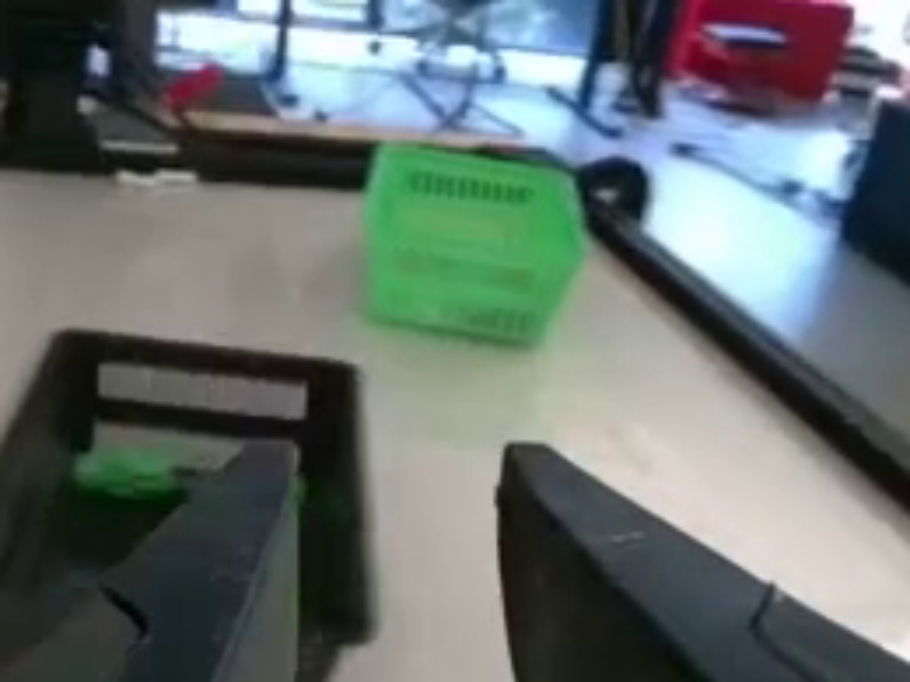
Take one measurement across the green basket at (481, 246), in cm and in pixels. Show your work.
Actual size: about 10.3 cm
Opposite edges: (367, 230), (578, 262)
Size in pixels = sqrt((578 - 367)^2 + (262 - 230)^2) = 213 px
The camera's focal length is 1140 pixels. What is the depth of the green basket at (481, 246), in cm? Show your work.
Distance from the camera = focal length * actual size / size in pixels = 1140 * 10.3 / 213 = 55.1 cm
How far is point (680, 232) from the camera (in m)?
3.498
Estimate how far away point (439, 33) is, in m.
4.355
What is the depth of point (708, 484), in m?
0.483
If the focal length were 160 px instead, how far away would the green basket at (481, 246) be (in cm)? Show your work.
Distance from the camera = focal length * actual size / size in pixels = 160 * 10.3 / 213 = 7.7 cm
